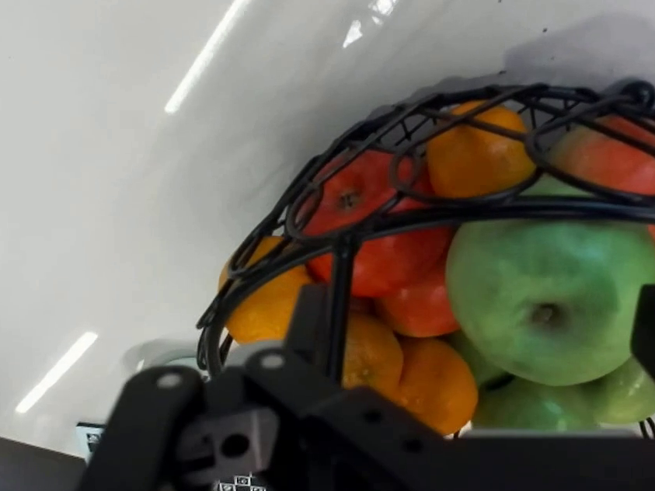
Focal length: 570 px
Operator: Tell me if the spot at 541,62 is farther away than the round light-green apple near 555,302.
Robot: Yes.
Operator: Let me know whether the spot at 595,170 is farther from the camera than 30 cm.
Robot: No.
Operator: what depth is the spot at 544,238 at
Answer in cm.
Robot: About 16.9 cm.
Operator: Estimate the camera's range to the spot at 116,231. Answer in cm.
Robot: About 40.0 cm.
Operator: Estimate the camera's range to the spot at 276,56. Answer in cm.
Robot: About 26.8 cm.
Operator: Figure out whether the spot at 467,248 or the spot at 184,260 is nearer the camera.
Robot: The spot at 467,248.
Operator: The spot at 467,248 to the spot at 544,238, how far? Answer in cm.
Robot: About 2.8 cm.
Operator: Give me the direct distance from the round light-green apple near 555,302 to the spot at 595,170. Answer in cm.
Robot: About 7.6 cm.
